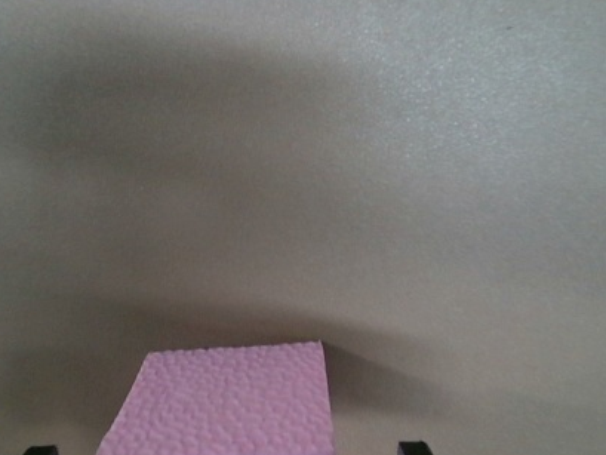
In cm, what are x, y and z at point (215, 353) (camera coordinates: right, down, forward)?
(-2.8, 4.0, 18.2)

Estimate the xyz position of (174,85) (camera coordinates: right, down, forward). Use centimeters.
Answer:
(-3.7, -4.1, 16.5)

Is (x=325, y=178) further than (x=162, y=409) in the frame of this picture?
Yes

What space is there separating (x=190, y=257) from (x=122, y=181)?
0.102 ft

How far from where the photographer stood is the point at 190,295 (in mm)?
181

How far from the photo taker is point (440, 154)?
171 mm

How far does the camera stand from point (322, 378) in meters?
0.162

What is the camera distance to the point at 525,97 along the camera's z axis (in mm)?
167

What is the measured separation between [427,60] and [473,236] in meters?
0.054

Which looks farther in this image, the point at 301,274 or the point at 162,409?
the point at 301,274

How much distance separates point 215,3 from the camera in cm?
16.0

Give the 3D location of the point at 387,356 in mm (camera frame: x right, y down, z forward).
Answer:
(27, 42, 187)

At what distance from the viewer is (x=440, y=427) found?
0.193 meters

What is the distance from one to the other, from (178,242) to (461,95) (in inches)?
3.71

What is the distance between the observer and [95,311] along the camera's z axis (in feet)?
0.599

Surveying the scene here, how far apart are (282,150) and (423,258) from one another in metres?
0.054

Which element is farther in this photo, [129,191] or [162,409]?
[129,191]

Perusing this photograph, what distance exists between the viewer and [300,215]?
175mm

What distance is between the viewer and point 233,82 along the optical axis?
0.165 meters

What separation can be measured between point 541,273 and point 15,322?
0.555ft

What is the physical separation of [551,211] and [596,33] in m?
0.051
